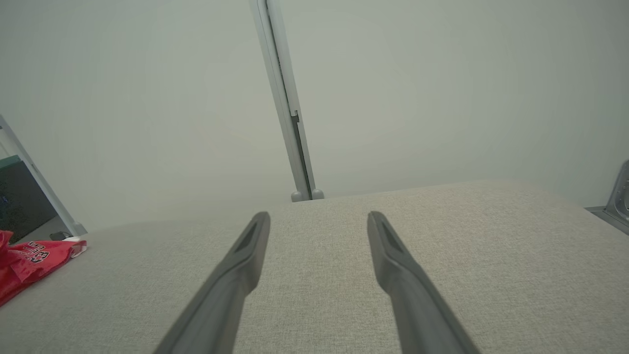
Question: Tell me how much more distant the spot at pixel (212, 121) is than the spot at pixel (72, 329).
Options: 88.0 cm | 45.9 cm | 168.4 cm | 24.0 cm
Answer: 45.9 cm

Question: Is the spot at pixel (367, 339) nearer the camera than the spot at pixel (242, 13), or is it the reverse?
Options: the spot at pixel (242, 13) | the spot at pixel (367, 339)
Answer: the spot at pixel (367, 339)

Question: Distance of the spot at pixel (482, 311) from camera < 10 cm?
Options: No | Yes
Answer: No

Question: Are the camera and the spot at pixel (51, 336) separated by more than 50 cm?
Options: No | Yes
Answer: No

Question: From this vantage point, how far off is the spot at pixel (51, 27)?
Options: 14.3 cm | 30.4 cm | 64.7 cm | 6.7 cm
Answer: 64.7 cm

